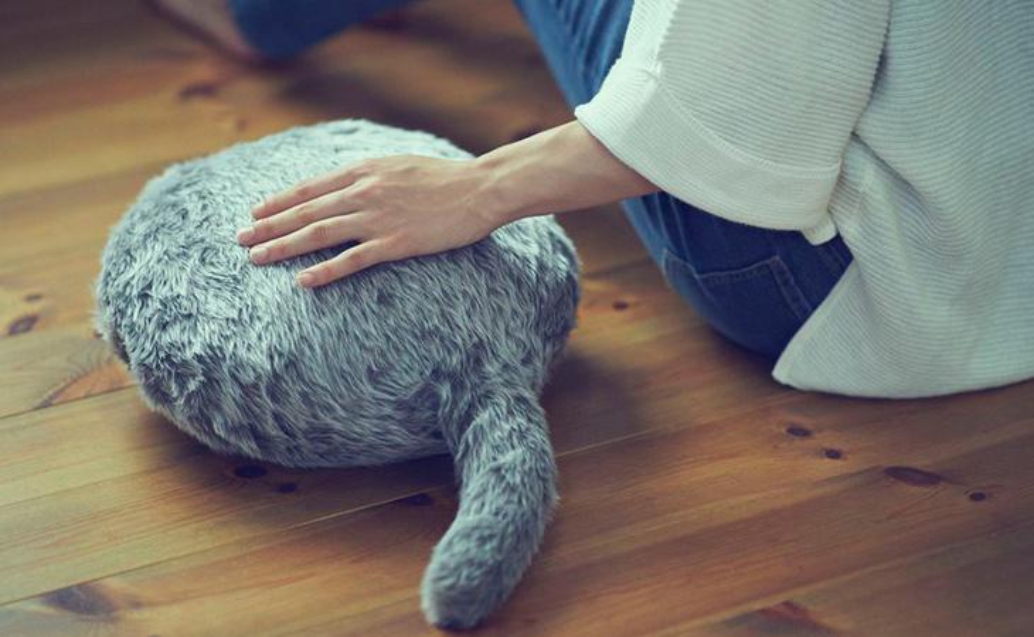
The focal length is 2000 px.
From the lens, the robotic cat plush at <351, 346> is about 4.3 feet away.
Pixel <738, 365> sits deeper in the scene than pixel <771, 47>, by 0.8 feet.
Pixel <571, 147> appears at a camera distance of 4.3 feet.
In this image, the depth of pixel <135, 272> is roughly 4.5 feet.
